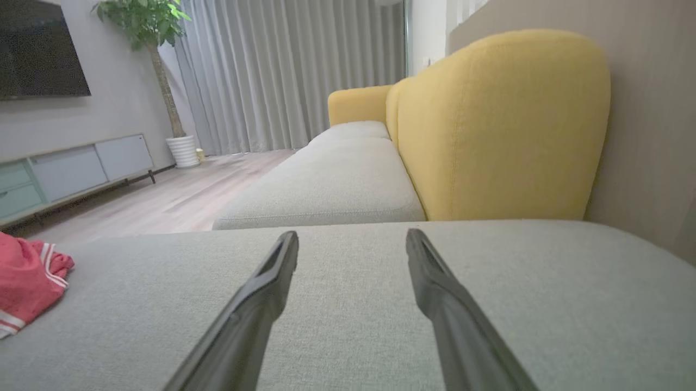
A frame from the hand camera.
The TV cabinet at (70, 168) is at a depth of 1877 mm.
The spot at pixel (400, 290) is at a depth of 290 mm.
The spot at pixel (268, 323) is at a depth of 79 mm.
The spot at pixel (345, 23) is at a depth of 3182 mm.
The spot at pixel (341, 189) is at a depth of 718 mm.
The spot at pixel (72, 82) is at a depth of 2093 mm.
